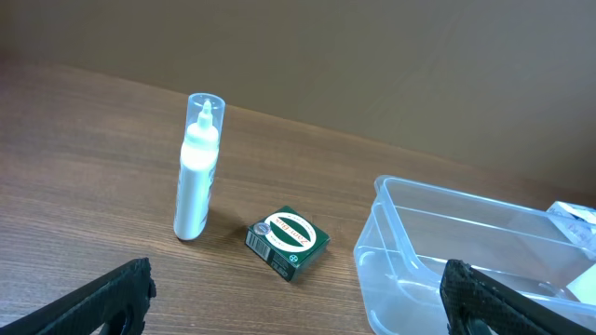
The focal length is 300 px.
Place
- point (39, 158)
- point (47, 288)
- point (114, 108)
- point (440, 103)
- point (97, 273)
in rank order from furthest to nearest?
point (440, 103) → point (114, 108) → point (39, 158) → point (97, 273) → point (47, 288)

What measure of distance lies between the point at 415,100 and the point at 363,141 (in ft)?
0.43

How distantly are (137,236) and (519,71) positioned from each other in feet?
2.28

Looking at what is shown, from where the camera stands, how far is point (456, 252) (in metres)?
0.37

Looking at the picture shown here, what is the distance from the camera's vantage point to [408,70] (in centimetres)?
56.8

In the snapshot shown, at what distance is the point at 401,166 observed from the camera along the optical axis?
1.888ft

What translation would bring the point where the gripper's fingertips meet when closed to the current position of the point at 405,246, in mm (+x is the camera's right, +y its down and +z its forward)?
(84, 27, 138)

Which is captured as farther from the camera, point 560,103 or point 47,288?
point 560,103

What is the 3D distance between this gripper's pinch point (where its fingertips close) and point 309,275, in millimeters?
220

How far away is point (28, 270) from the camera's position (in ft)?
0.76

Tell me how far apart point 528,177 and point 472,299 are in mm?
810

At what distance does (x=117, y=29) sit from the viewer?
0.52 metres

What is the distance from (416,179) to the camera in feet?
1.80

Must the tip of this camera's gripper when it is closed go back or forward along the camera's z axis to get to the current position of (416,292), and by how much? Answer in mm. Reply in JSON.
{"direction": "forward", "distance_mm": 125}

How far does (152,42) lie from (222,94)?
146 mm

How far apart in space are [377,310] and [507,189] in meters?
0.52

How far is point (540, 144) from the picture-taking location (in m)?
0.67

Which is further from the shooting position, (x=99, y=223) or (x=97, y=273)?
(x=99, y=223)

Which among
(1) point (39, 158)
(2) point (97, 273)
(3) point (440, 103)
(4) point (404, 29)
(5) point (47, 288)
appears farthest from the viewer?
(3) point (440, 103)

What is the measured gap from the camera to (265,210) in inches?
14.40

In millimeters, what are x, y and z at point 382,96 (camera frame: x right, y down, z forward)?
(165, -142, 595)

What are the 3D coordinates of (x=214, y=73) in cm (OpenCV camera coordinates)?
(-15.6, -17.6, 56.2)

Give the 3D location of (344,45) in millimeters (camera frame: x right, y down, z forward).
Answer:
(81, -221, 541)

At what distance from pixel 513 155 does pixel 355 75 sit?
1.387ft

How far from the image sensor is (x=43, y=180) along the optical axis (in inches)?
12.14

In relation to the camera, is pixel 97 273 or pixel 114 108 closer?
pixel 97 273

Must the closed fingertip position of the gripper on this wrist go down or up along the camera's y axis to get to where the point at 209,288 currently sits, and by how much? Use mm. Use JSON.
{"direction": "down", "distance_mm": 71}
